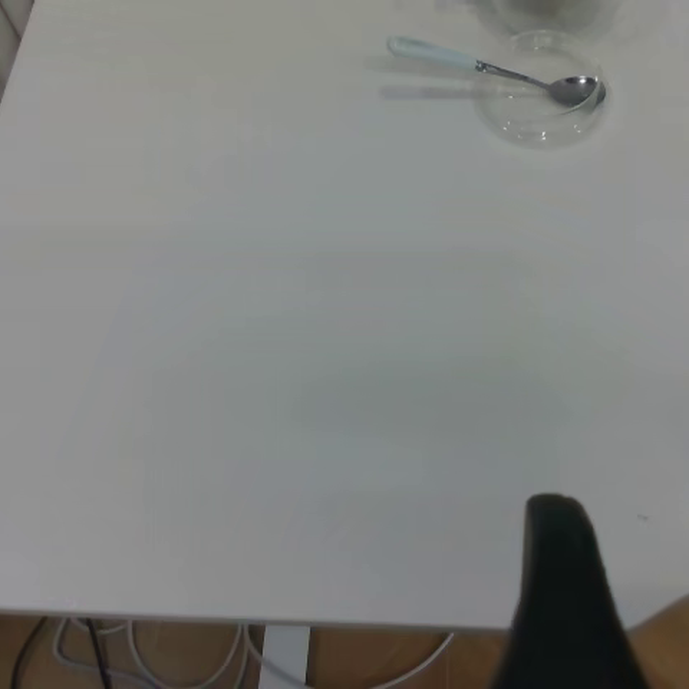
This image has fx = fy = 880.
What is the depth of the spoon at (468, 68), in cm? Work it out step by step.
Real size ≈ 14.9 cm
Endpoints: (391, 52), (604, 97)
Apparent size = √((604 − 391)² + (97 − 52)²) = 218 px
Depth = focal length × real size ÷ apparent size = 880 × 14.9 ÷ 218 = 60.1 cm
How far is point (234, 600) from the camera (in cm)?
45.6
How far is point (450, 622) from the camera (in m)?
0.452
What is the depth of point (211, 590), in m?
0.458
